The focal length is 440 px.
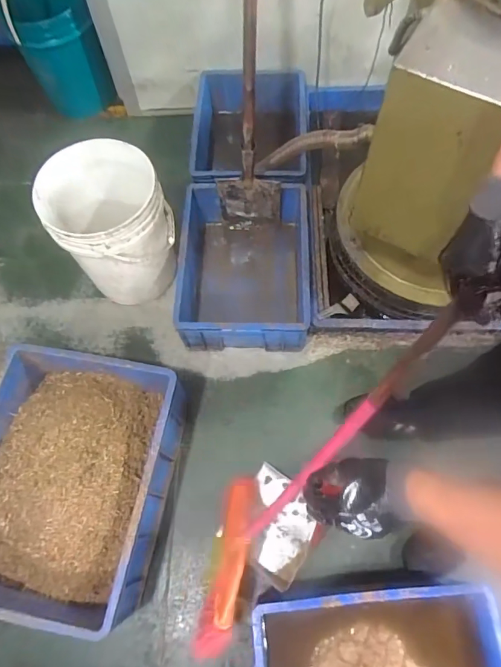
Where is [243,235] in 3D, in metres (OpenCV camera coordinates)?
(-0.023, -0.319, 1.423)

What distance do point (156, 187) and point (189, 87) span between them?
0.639 meters

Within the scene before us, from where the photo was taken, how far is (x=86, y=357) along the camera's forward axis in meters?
1.022

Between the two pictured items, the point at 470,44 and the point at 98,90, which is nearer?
the point at 470,44

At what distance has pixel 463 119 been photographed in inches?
24.41

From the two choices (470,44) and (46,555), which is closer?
(470,44)

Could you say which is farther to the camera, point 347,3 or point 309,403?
point 347,3

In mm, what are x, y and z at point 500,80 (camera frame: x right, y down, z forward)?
(327, -331, 572)

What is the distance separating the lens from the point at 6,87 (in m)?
1.581

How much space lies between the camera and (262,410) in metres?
1.169

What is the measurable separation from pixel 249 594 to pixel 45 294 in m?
1.014

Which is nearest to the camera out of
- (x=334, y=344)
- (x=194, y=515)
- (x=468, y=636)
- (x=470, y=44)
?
(x=470, y=44)

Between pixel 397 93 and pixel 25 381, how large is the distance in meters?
0.983

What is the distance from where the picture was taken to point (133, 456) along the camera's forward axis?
1.008 meters

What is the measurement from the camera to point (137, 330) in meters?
1.309

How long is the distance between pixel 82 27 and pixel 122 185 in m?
0.643

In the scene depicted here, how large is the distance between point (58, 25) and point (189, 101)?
44.5 centimetres

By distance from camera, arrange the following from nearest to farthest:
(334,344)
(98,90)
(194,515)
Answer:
(194,515)
(334,344)
(98,90)

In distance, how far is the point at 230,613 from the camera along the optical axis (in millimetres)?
834

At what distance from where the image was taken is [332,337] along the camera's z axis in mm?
1281

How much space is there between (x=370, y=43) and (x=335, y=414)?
3.993ft

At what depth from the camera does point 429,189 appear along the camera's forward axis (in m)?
0.750

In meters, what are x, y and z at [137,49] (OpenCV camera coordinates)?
(-0.345, -0.871, 1.342)
